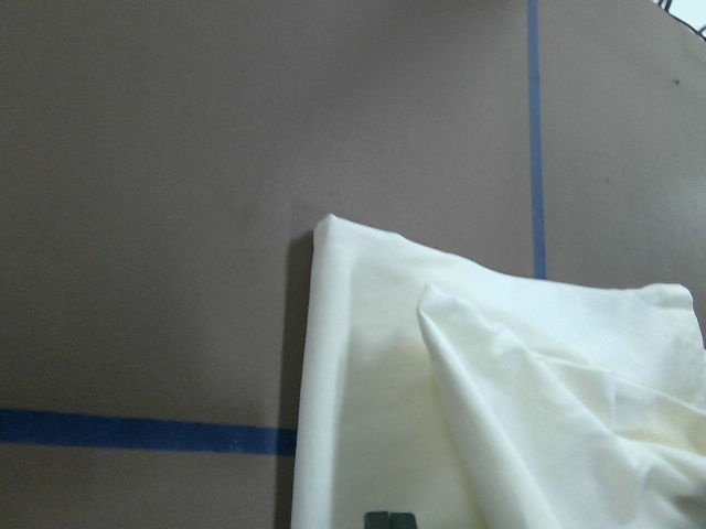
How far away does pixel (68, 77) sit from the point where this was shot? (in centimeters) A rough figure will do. Roughly 19 centimetres from the viewpoint.
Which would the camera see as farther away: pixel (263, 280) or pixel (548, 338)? My answer is pixel (548, 338).
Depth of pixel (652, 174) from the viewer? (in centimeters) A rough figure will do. The depth is 39 centimetres.
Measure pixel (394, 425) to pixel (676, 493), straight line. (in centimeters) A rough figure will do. That's roughly 18 centimetres.
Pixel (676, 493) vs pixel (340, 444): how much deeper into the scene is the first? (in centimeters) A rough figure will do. Roughly 7 centimetres.
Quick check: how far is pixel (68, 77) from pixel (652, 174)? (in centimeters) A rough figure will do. Roughly 39 centimetres.
